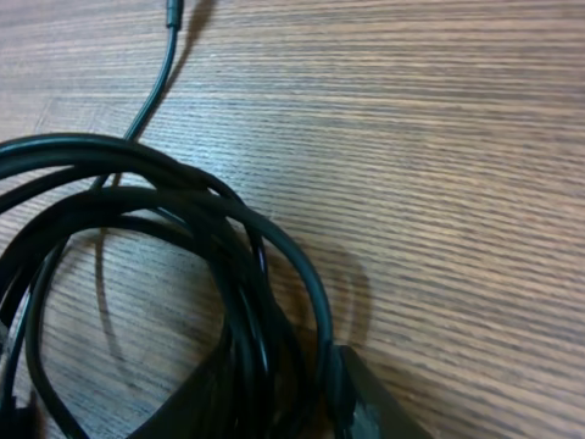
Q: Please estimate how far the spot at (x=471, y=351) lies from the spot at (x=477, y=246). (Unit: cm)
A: 2.6 cm
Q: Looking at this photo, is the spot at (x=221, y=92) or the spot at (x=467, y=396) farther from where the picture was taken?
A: The spot at (x=221, y=92)
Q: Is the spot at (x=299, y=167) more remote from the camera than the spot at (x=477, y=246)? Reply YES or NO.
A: YES
